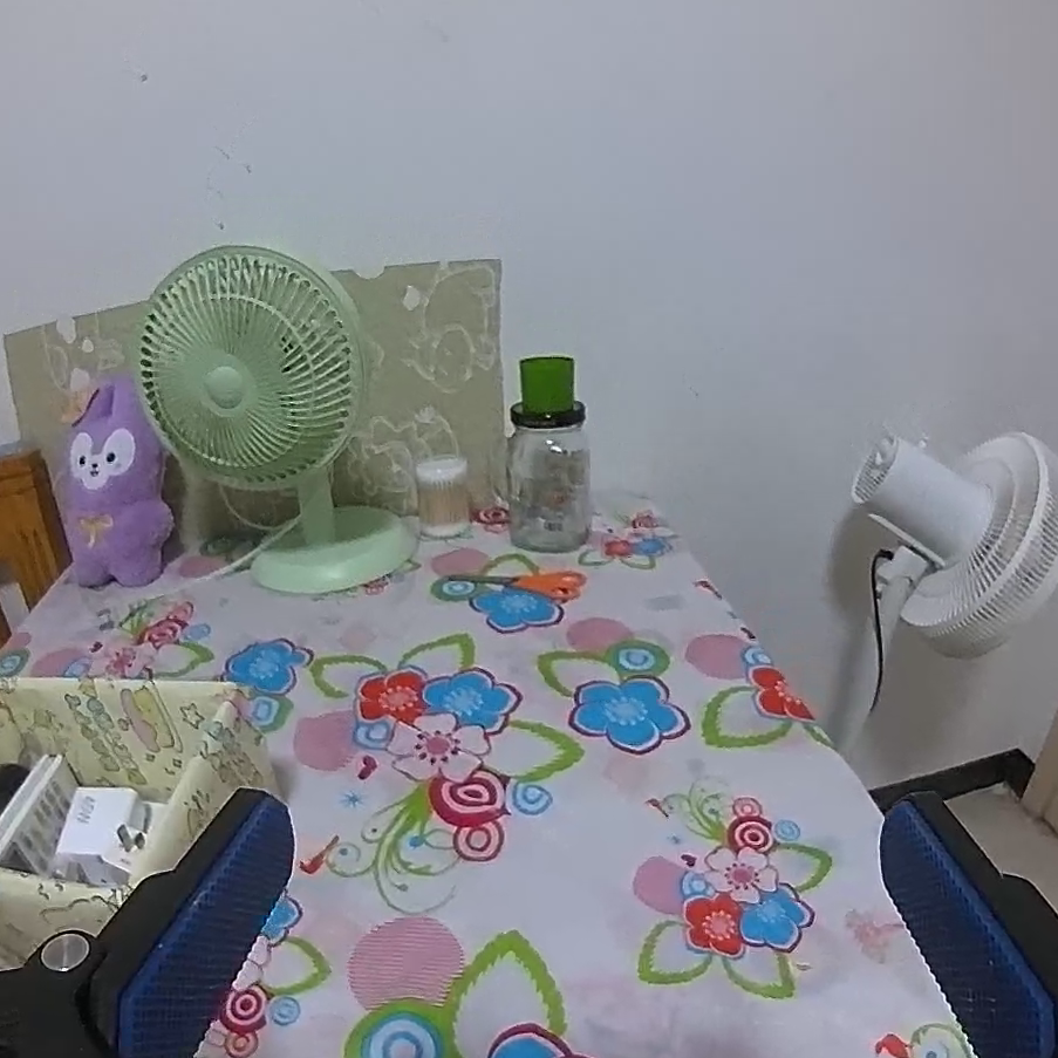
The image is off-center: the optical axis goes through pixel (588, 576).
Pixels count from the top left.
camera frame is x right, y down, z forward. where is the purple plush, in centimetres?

(-47.9, -7.2, 62.9)

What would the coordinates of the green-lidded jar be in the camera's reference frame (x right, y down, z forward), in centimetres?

(-3.4, -12.6, 67.2)

